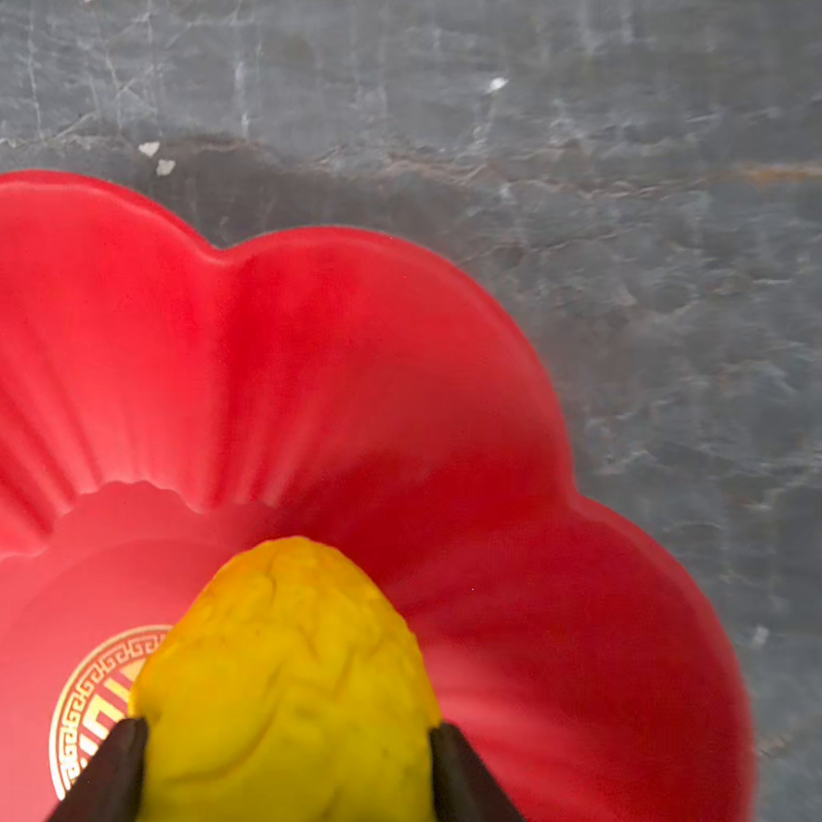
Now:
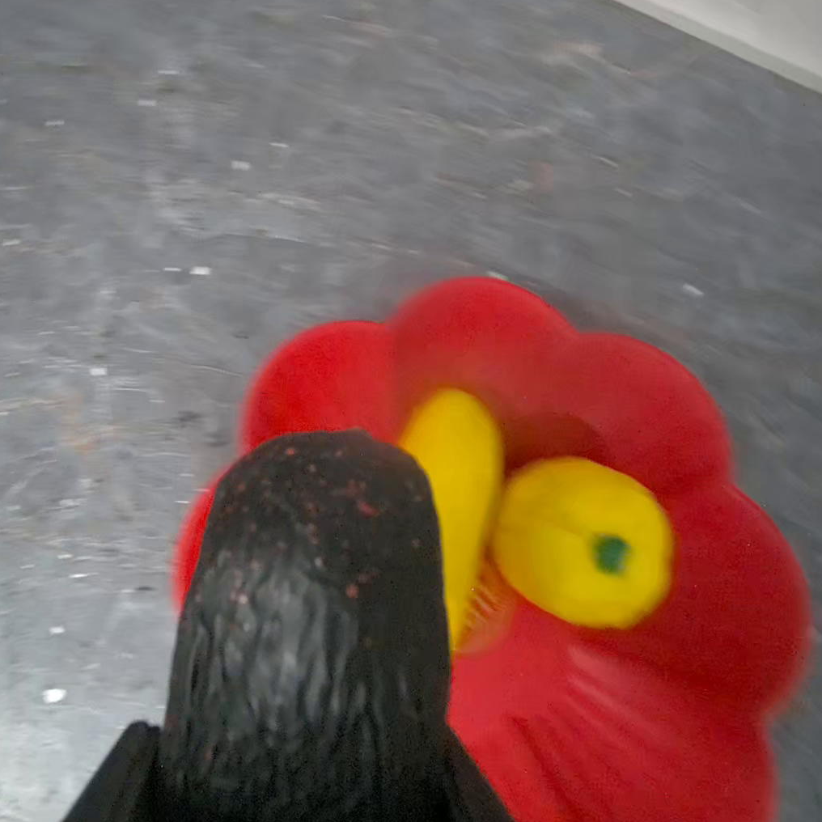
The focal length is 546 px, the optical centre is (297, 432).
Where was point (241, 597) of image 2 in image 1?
moved
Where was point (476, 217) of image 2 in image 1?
[87, 43]
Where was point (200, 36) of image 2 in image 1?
out of view
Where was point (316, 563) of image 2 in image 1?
moved
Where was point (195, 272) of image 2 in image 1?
out of view
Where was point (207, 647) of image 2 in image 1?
moved
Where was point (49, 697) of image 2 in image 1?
out of view
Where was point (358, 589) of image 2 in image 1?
moved
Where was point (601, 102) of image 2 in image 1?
out of view
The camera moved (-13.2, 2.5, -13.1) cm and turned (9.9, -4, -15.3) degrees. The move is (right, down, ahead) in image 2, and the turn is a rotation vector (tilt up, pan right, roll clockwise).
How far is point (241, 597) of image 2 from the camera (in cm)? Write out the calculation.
In image 1: it moved, so can't triangulate
Depth by eye ≈ 7.4 cm
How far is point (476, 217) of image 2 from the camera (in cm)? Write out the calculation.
In image 1: (87, 43)
Lens distortion: small, but non-square pixels can throw off triangulation
Depth by eye ≈ 32.5 cm
